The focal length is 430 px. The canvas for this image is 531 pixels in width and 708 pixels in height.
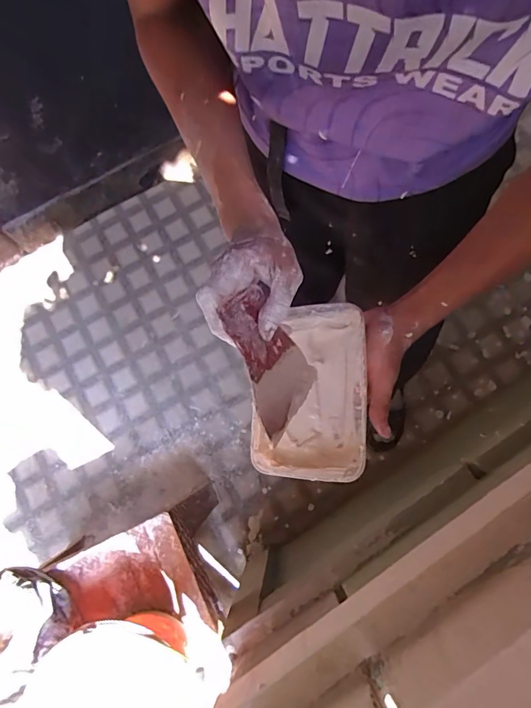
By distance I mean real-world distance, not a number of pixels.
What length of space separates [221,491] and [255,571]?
10.21 inches

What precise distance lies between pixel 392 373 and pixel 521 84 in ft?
0.800

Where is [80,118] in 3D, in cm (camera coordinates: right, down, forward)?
(-53.9, -68.8, 124.4)

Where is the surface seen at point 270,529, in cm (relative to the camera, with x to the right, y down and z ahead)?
(1.6, 53.2, 129.8)

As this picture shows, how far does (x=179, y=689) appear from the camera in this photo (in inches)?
27.76

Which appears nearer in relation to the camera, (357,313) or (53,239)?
(357,313)

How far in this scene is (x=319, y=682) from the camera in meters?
0.478

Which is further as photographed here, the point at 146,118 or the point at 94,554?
the point at 146,118

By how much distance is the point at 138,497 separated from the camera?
1329 mm

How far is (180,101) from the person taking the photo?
39.7cm

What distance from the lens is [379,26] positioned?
0.935 feet

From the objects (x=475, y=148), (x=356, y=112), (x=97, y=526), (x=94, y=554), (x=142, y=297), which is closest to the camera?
(x=356, y=112)

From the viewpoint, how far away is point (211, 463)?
134.0 cm

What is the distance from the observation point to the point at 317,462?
42.8cm

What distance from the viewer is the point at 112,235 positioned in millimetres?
1541

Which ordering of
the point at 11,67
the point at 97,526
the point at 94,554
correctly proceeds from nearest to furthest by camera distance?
the point at 94,554, the point at 11,67, the point at 97,526

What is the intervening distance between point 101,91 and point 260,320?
126.4 centimetres

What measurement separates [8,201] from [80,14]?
55.9 centimetres

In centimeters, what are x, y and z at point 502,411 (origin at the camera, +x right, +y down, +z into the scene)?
(69.9, 16.8, 125.8)

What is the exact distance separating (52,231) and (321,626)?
4.791ft

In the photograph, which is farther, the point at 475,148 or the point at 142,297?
the point at 142,297

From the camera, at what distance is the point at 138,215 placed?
5.059 feet

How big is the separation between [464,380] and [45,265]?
1.478m
